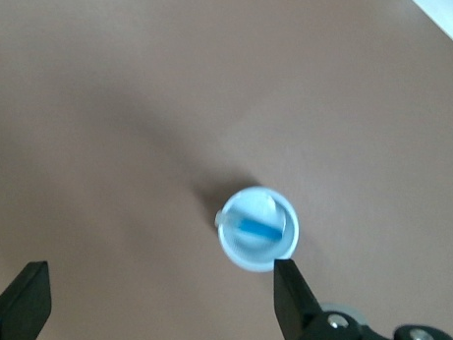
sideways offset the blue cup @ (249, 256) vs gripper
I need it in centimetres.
8.8 cm to the right
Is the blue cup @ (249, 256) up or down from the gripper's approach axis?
down
